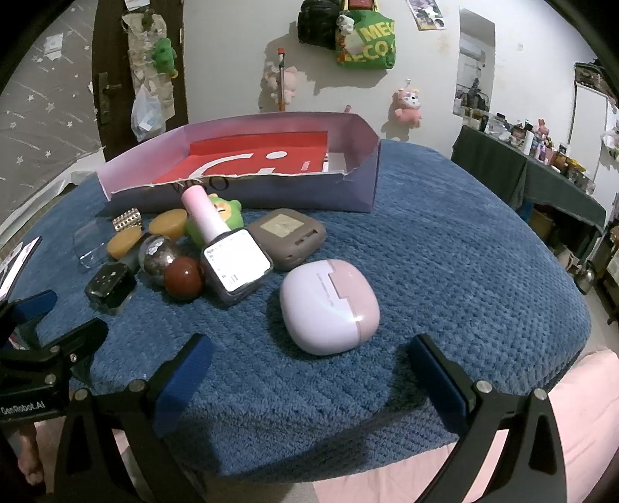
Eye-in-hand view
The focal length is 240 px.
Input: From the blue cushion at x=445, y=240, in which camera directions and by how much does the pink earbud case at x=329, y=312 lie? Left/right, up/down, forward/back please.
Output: left: 10.9 cm / down: 4.3 cm / back: 7.8 cm
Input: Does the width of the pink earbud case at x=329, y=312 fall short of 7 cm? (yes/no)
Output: yes
